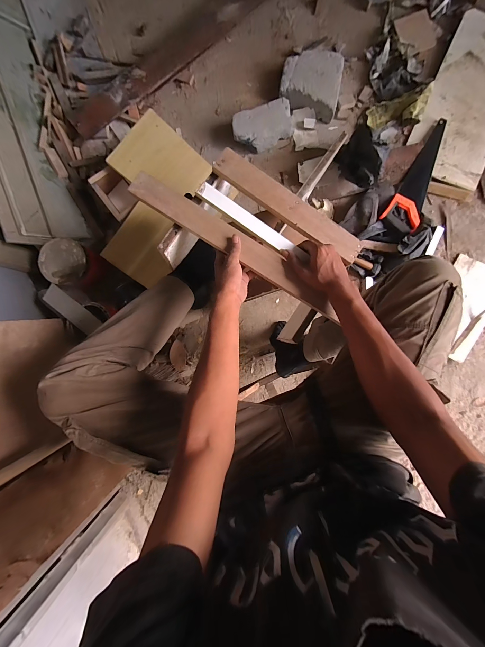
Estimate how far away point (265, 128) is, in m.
0.872
